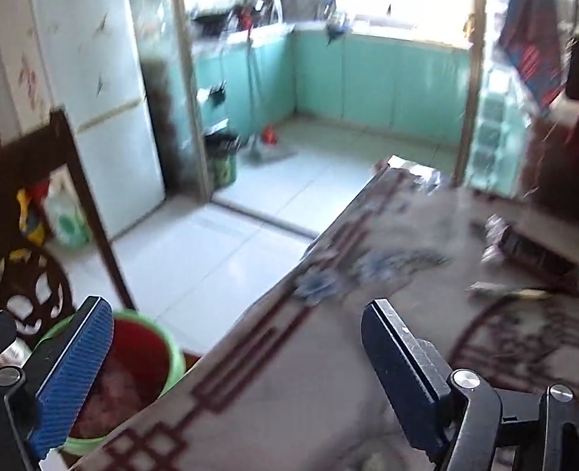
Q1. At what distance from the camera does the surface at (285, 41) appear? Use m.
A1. 2.52

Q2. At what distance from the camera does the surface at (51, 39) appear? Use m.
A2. 1.09

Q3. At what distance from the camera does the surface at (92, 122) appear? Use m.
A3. 1.42

